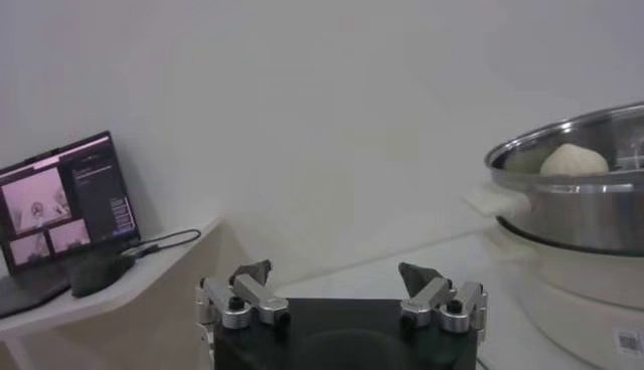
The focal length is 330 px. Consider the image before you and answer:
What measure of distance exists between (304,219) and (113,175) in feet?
1.418

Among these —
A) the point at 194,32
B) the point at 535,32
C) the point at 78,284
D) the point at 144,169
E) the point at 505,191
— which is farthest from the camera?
the point at 144,169

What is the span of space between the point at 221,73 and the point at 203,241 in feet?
1.249

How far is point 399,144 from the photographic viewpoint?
69.1 cm

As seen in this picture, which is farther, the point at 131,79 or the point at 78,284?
the point at 131,79

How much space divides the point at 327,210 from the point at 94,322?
674mm

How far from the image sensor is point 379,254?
29.22 inches

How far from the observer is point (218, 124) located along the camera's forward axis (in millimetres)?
717

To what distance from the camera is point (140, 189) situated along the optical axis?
0.760 meters

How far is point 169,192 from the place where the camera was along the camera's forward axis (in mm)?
756

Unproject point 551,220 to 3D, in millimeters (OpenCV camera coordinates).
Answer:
(218, 33, 314)

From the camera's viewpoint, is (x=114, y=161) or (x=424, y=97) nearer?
(x=424, y=97)

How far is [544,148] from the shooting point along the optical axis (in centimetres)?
46.7

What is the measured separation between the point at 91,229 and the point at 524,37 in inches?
39.01

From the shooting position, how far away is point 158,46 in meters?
0.696

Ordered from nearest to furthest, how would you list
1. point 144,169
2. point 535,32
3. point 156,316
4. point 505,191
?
1. point 505,191
2. point 535,32
3. point 144,169
4. point 156,316

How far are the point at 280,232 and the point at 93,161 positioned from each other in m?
0.443

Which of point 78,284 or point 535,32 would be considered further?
point 535,32

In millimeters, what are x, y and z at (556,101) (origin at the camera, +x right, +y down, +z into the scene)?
(457, -167, 641)

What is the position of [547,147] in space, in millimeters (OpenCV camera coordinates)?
(319, -56, 466)

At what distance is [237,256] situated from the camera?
2.540 feet

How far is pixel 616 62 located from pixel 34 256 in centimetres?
129.4

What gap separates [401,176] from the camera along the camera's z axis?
705mm
